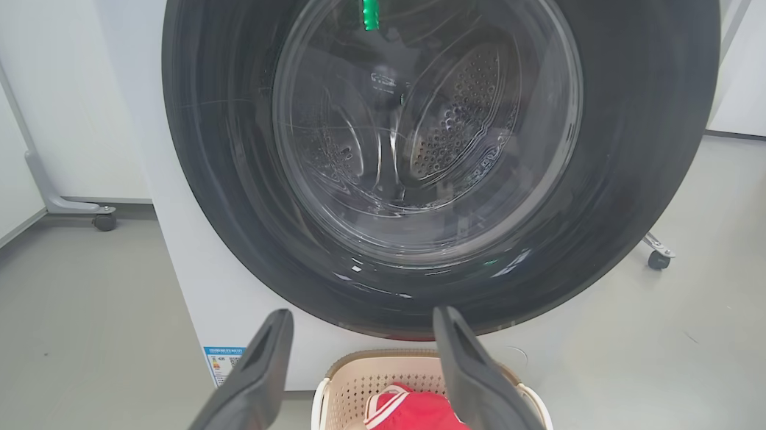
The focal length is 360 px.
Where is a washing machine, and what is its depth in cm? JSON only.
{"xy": [474, 201], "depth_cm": 43.2}
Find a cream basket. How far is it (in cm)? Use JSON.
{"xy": [366, 370], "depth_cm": 51.6}
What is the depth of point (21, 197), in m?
0.83
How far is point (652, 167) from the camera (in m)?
0.30
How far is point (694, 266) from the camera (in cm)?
99.8
